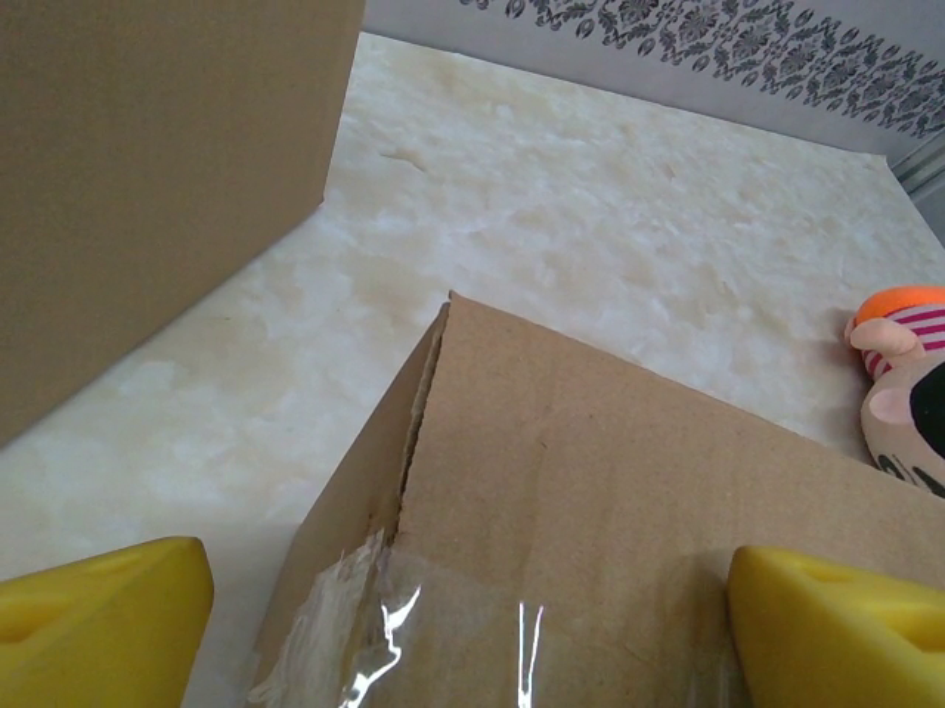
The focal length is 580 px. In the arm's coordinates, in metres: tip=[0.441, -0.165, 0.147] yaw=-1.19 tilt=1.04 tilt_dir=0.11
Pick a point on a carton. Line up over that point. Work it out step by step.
Carton: at (523, 534)
Spot straight below the gripper: (467, 570)
Offset right in the picture ≈ 0.002 m
Offset up in the picture ≈ 0.002 m
Picture right, in the arm's axes = (cos(yaw), sin(yaw)) = (cos(-1.19), sin(-1.19)) = (0.372, -0.928)
Picture up, in the arm's axes = (-sin(yaw), cos(yaw)) = (0.928, 0.372)
Move = offset right * picture right + offset up * picture up = 0.002 * (0.372, -0.928) + 0.002 * (0.928, 0.372) = (0.003, -0.001) m
New position = tip + move = (0.441, -0.165) + (0.003, -0.001) = (0.444, -0.166) m
Length of the move = sqrt(0.003^2 + (-0.001)^2) = 0.003 m
Lined up to begin with (within 0.02 m)? 0.003 < 0.02, so yes
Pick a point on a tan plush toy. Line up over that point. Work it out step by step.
Tan plush toy: at (897, 328)
Spot straight below the gripper: (467, 570)
Offset right in the picture ≈ 0.352 m
Offset up in the picture ≈ 0.194 m
Picture right, in the arm's axes = (cos(yaw), sin(yaw)) = (cos(-1.19), sin(-1.19)) = (0.372, -0.928)
Picture up, in the arm's axes = (-sin(yaw), cos(yaw)) = (0.928, 0.372)
Move = offset right * picture right + offset up * picture up = 0.352 * (0.372, -0.928) + 0.194 * (0.928, 0.372) = (0.311, -0.254) m
New position = tip + move = (0.441, -0.165) + (0.311, -0.254) = (0.752, -0.419) m
Length of the move = sqrt(0.311^2 + (-0.254)^2) = 0.402 m
Lined up to begin with (within 0.02 m)? 0.402 >= 0.02, so no
